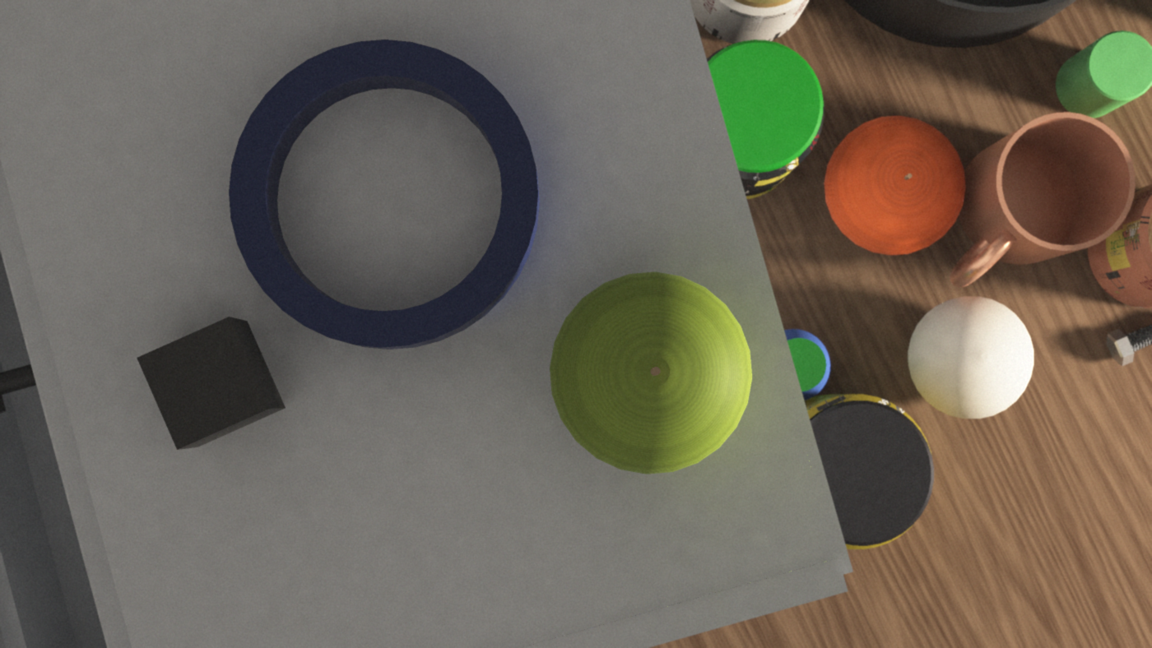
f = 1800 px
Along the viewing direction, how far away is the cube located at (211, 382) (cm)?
56.7
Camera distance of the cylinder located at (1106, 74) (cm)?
103.4
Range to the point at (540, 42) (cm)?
60.4
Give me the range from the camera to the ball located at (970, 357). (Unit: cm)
102.5
